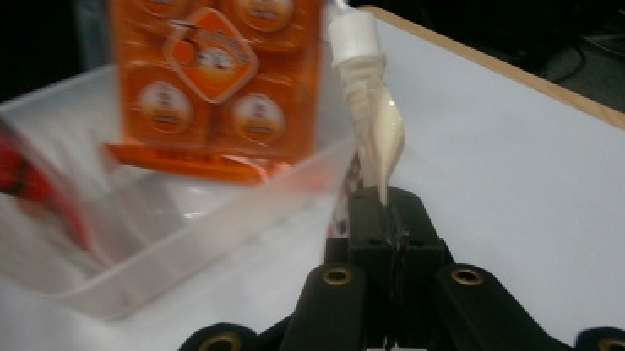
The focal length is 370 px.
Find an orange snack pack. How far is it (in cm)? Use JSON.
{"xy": [218, 56], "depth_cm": 25.3}
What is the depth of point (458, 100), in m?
0.361
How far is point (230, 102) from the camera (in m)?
0.267
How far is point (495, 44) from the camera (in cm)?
136.6
